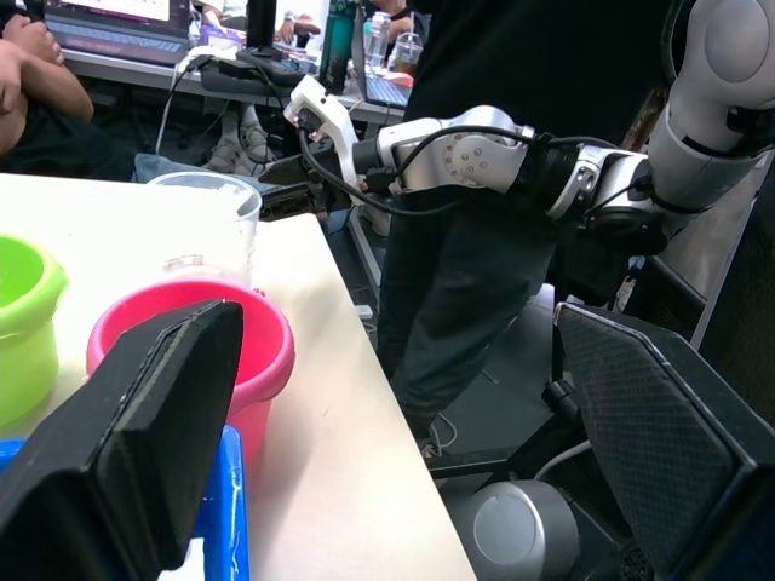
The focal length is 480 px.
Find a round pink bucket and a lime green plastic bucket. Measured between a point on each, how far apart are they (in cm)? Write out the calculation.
Round pink bucket: pixel (143, 303), depth ≈ 29.7 cm
Lime green plastic bucket: pixel (30, 368), depth ≈ 28.1 cm
Gap across the image ≈ 7.2 cm
Depth gap = 29.7 - 28.1 = 1.6 cm
Straight-line distance = sqrt(gap across the image^2 + depth gap^2) = sqrt(7.2^2 + 1.6^2) = 7.4 cm
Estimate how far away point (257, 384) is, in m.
0.255
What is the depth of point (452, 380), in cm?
90.4
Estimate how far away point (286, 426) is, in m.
0.339
